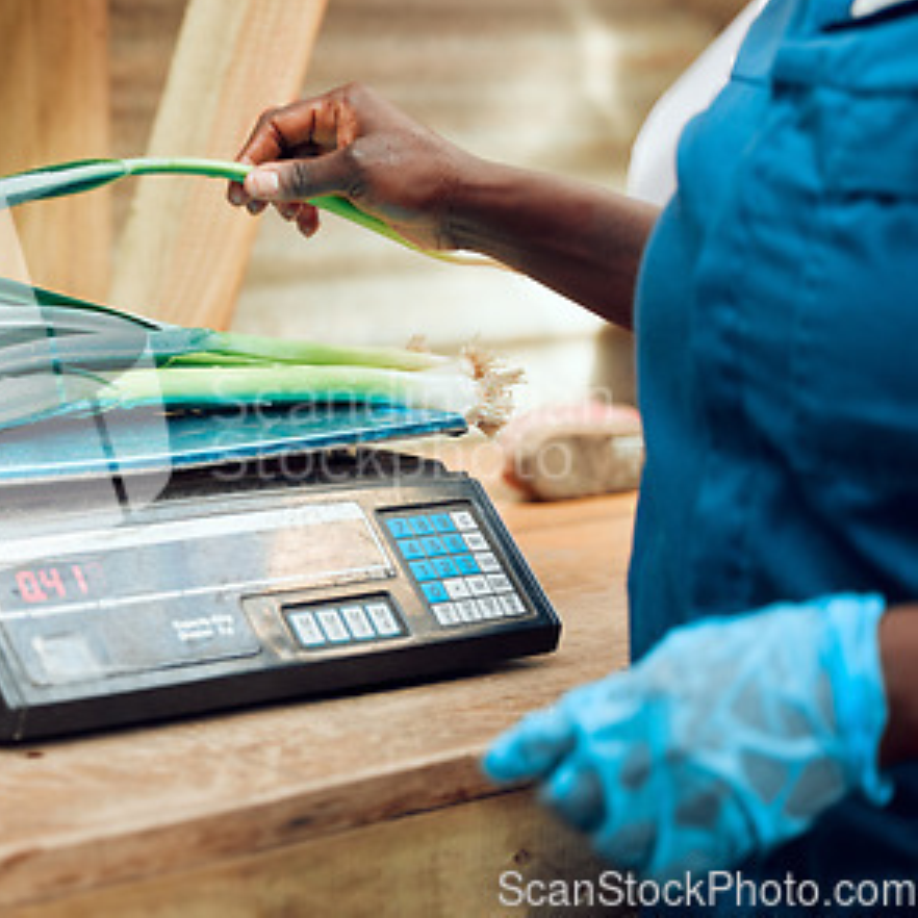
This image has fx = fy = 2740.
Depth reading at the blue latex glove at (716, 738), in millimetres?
It's roughly 952 mm from the lens.
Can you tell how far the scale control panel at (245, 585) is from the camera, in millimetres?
That's 1157 mm.
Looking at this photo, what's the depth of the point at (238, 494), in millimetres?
Close to 1193 mm.
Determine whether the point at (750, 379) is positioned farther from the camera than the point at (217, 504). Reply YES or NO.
NO.
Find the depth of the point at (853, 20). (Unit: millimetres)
It's about 1014 mm away.
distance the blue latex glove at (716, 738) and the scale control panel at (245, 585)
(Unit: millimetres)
Roughly 260 mm.
